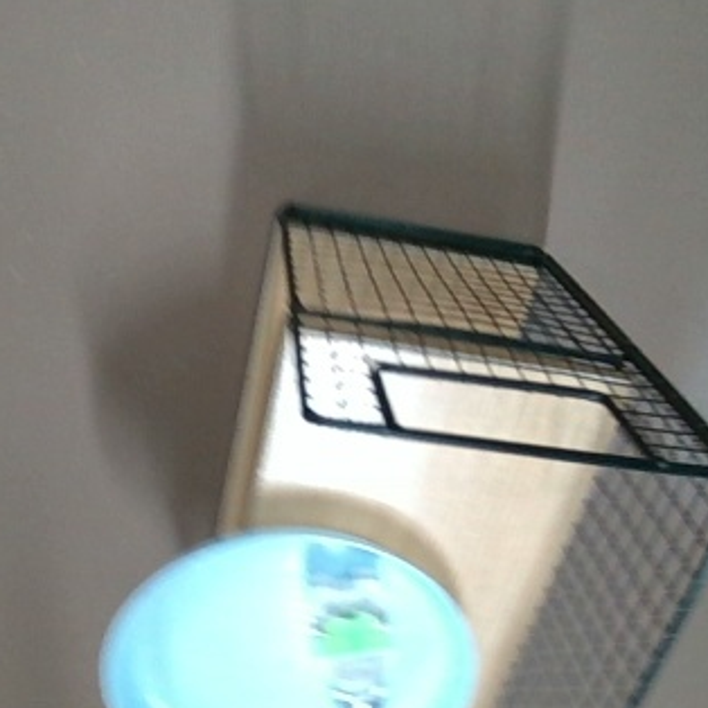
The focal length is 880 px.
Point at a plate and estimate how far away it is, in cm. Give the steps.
Location: (287, 666)
Endpoints: (102, 667), (476, 667)
Apparent size = 476 - 102 = 374 px
True size ≈ 18.7 cm
Depth = focal length * true size / apparent size = 880 * 18.7 / 374 = 44.0 cm
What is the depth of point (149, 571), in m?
0.63
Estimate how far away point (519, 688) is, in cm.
45.3
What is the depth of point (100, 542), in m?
0.61
